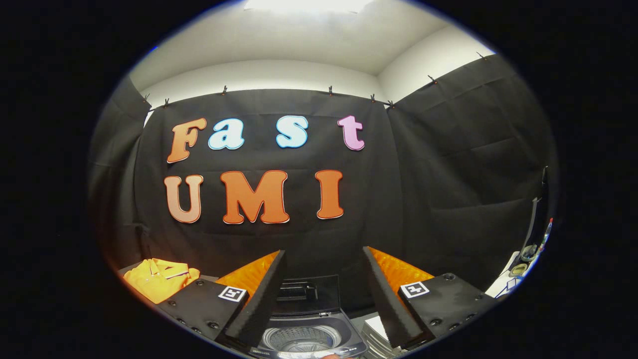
(1) Which is the more faraway one, the spot at (336, 104) or the spot at (337, 264)?
Solution: The spot at (336, 104)
(2) The spot at (312, 193) from the spot at (300, 99), distance?
Solution: Around 74.0 centimeters
(3) The spot at (337, 264) from the spot at (265, 127), distance?
Solution: Around 106.3 centimeters
(4) Looking at this photo, what's the depth of the spot at (224, 197)?
Solution: Around 75.0 centimeters
(5) For this image, determine the depth of the spot at (265, 127).
Solution: Around 87.8 centimeters
